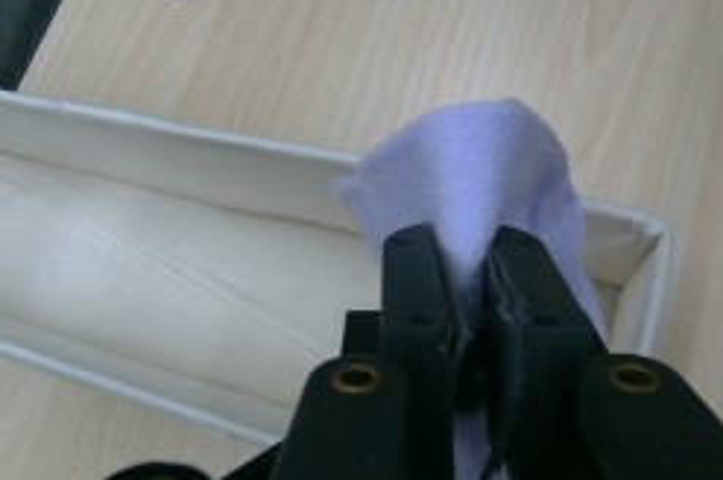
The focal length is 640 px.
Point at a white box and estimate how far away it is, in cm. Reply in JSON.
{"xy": [124, 247], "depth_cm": 33.5}
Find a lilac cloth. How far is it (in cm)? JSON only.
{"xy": [466, 174], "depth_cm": 11.1}
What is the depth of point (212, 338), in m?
0.309
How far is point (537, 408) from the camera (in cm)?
7.8
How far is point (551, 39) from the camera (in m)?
0.338
